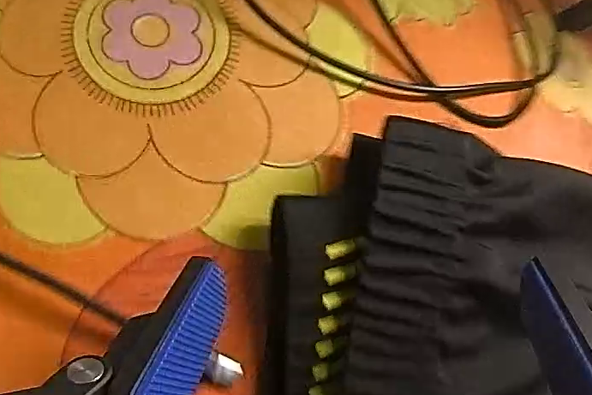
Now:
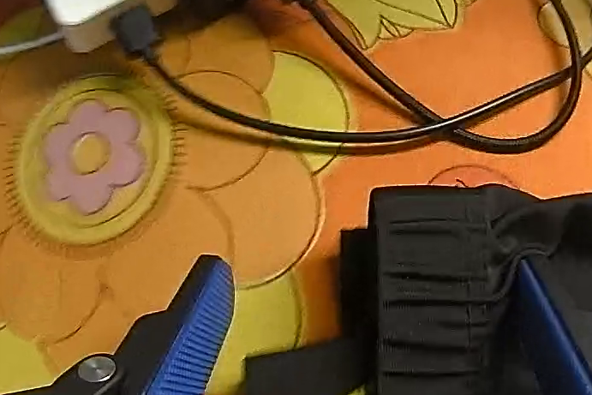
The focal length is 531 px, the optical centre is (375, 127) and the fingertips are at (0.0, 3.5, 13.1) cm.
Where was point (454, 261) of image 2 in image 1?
[439, 171]
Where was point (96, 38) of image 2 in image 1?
out of view
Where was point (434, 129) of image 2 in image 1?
[433, 91]
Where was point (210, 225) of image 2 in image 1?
[253, 114]
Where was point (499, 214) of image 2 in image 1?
[474, 152]
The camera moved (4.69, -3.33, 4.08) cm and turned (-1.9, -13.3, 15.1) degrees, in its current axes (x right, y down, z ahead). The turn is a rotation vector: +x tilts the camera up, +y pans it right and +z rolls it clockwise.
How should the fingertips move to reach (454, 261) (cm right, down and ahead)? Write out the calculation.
In image 1: (439, 171)
Lens distortion: small
Without the rotation = (439, 171) rotated by (1.9, 13.3, -15.1) degrees = (576, 119)
Disparity in y = 119 - 261 = -142 px
Pixels from centre = 119 - 127 = -8 px
Depth = (focal length * move down - pixels from centre * move ahead) / disparity = (531 * (-3.33) - (-8) * 4.08) / (-142) = (-1768.23 - (-32.64)) / (-142) = -1735.59 / (-142) = 12.2 cm
Right of the camera = (x - centre x) * depth / focal length = (454 - 375) * 12.2 / 531 = 1.8 cm
Down from the camera = (y - centre y) * depth / focal length = (261 - 127) * 12.2 / 531 = 3.1 cm
Offset = (right, down, depth) - fingertips = (1.8, 3.1, 12.2) - (0.0, 3.5, 13.1) = (1.8, -0.4, -0.9) cm
Between the fingers? yes
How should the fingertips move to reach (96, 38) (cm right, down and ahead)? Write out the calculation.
In image 1: out of view, so can't triangulate
Depth by eye ~ 15.4 cm
Right of the camera ~ -9.1 cm
Down from the camera ~ -2.9 cm
Offset = (right, down, depth) - fingertips = (-9.1, -2.9, 15.4) - (0.0, 3.5, 13.1) = (-9.1, -6.4, 2.3) cm
Between the fingers? no
